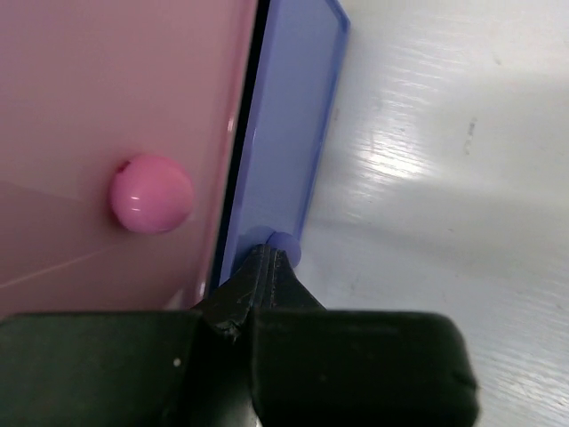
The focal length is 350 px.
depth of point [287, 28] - 117 mm
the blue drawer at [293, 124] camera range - 145 mm
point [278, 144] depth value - 137 mm
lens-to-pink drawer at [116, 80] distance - 69 mm
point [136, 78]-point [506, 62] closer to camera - point [136, 78]
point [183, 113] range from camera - 89 mm
